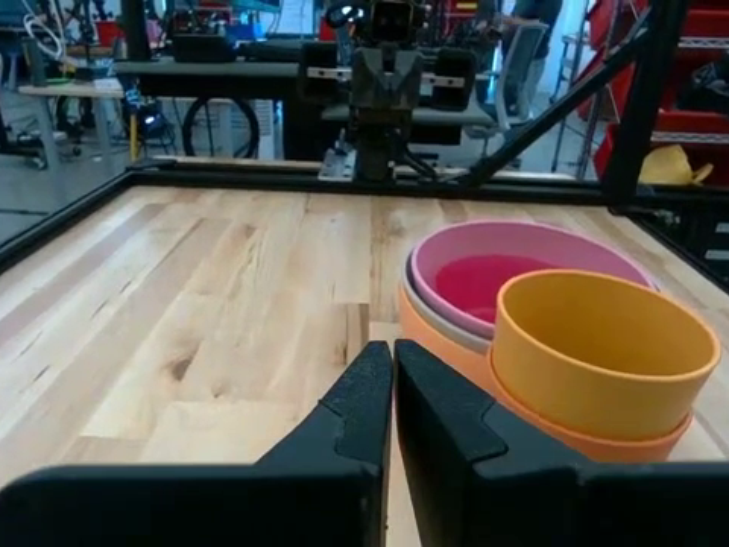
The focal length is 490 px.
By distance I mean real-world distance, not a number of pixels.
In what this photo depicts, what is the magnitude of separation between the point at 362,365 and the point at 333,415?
2.1cm

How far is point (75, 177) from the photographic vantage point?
3431 millimetres

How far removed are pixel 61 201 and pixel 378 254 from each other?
307.1 cm

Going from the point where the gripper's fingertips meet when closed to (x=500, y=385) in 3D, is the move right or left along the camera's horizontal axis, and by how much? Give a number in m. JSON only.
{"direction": "right", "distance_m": 0.048}

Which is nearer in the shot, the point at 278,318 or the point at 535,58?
the point at 278,318

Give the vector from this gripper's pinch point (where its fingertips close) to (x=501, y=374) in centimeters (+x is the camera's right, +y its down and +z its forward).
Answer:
(4.8, 2.0, 8.8)

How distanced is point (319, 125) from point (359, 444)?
1.012 metres

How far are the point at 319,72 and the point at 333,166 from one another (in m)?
0.254

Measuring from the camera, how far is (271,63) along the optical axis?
104.8 centimetres

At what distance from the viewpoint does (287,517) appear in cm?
3.4

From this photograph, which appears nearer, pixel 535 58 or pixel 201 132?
pixel 201 132

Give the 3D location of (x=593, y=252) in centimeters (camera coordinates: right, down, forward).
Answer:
(16.2, -1.4, 35.3)

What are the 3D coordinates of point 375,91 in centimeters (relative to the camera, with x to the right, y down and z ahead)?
(1.1, -18.7, 51.1)

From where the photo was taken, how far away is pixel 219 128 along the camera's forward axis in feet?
6.140

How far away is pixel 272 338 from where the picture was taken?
1.298ft

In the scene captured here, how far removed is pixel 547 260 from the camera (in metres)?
0.373

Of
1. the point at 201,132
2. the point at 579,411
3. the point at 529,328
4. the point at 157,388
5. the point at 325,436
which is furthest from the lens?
the point at 201,132

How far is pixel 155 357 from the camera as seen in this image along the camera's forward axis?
1.197ft

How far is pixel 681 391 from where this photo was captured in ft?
0.533

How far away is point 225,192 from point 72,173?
3.377m

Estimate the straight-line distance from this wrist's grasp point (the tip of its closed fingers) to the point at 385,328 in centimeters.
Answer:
30.8

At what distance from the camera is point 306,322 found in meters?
0.419

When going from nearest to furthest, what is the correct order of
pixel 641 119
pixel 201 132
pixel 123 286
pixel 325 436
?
pixel 325 436, pixel 123 286, pixel 641 119, pixel 201 132

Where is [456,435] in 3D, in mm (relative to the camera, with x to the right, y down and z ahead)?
(12, 21, 65)

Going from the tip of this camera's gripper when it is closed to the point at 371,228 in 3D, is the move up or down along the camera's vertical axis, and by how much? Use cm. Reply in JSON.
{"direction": "up", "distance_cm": 7.6}

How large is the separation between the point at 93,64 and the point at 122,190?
3.435 meters

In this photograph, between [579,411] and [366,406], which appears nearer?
[366,406]
